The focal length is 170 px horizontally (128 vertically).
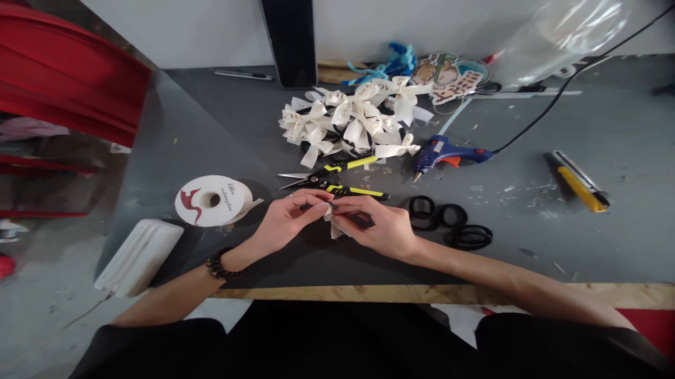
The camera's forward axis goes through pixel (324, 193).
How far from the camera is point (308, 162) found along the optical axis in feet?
1.021

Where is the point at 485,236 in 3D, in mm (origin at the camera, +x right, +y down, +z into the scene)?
(263, 93, 273)

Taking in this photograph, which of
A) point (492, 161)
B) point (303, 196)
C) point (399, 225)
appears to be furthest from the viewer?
point (492, 161)

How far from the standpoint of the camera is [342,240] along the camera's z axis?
11.33 inches

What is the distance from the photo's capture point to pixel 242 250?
0.229 meters

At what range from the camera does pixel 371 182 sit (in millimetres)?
308

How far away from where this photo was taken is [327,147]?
0.945 ft

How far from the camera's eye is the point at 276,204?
241 mm

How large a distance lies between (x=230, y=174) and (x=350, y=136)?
239 mm

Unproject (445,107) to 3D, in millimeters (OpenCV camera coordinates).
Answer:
(241, -229, 334)

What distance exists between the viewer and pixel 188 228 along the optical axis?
301 millimetres

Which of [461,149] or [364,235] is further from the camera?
[461,149]

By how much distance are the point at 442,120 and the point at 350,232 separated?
0.342 metres

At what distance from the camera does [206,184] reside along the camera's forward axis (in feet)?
0.945

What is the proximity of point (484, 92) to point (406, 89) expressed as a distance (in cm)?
19.4

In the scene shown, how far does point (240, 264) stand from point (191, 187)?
0.632 feet

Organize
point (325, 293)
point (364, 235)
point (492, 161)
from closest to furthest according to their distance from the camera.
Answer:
1. point (364, 235)
2. point (325, 293)
3. point (492, 161)

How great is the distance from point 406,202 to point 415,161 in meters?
0.101

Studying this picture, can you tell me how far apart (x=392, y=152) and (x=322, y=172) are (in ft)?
0.417

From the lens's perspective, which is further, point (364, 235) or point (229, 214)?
point (229, 214)

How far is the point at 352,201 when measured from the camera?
0.701 feet

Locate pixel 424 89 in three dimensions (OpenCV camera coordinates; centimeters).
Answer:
(15.9, -22.1, 26.6)
